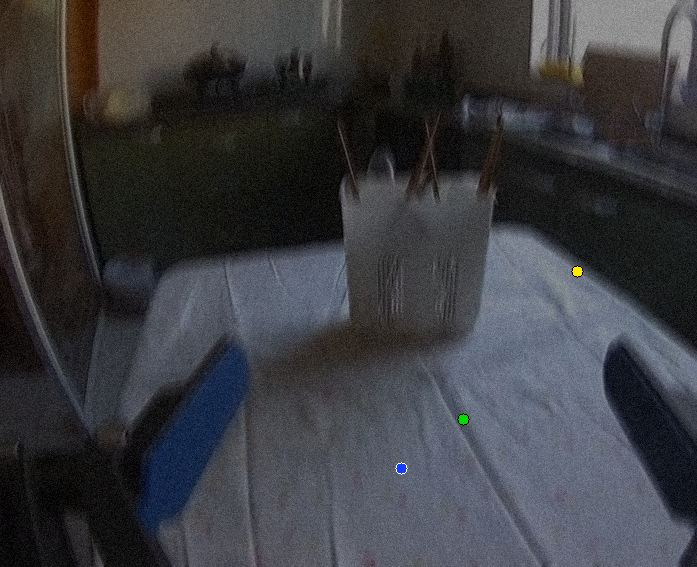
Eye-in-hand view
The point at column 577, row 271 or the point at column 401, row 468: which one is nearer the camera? point at column 401, row 468
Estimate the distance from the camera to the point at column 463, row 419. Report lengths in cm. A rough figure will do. 35
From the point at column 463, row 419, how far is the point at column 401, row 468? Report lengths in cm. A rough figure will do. 7
